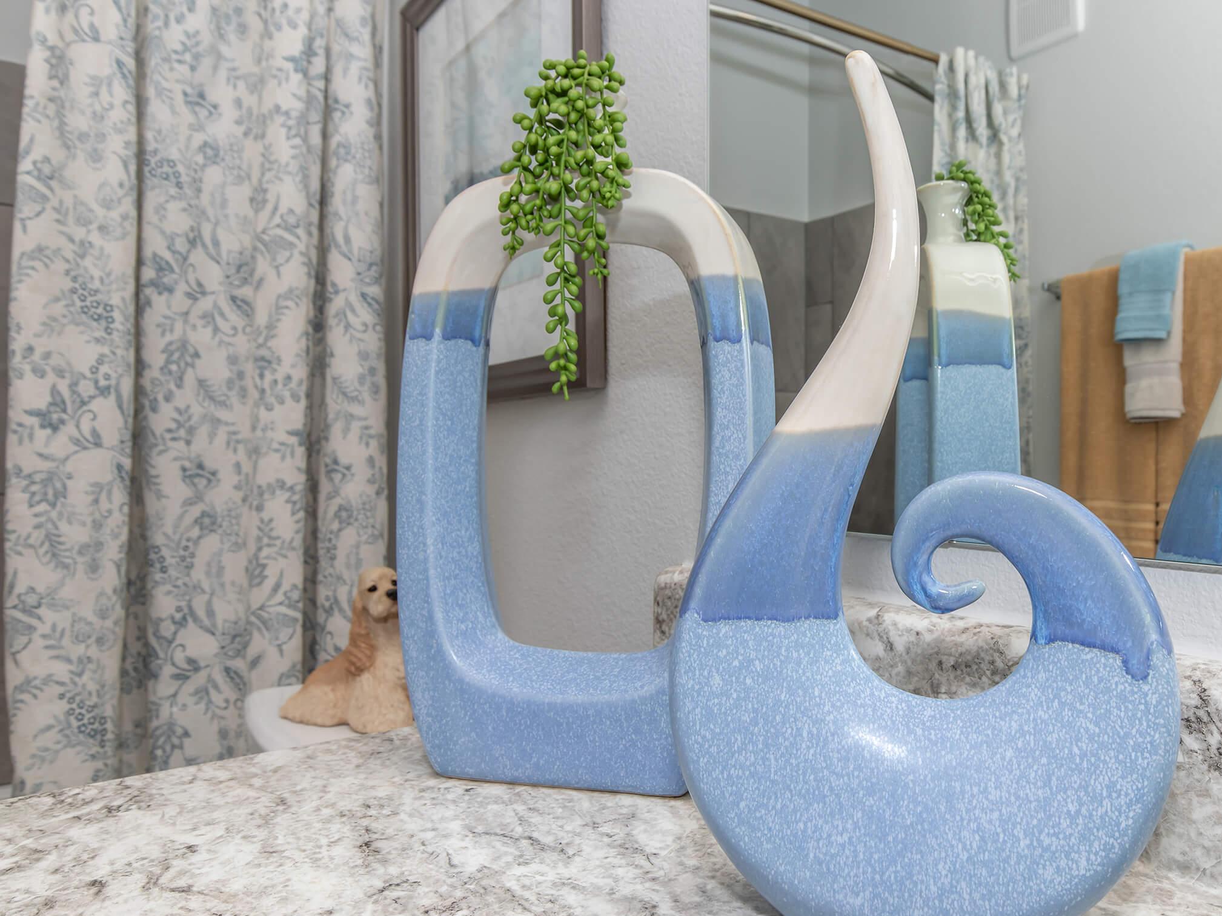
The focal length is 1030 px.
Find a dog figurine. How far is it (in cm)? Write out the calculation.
Location: (361, 667)
Edges: (335, 726), (394, 573)
Size in the image = sqrt((394 - 335)**2 + (726 - 573)**2) = 164 px
Actual size ~ 12.5 cm
Distance from the camera = focal length * actual size / size in the image = 1030 * 12.5 / 164 = 78.5 cm
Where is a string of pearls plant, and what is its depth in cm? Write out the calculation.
Location: (567, 188)
Edges: (553, 391), (579, 51)
Size in the image = sqrt((579 - 553)**2 + (391 - 51)**2) = 341 px
Actual size ~ 19.1 cm
Distance from the camera = focal length * actual size / size in the image = 1030 * 19.1 / 341 = 57.7 cm
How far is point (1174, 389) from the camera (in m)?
0.494
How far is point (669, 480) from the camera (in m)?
0.787
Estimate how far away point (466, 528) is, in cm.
58.4
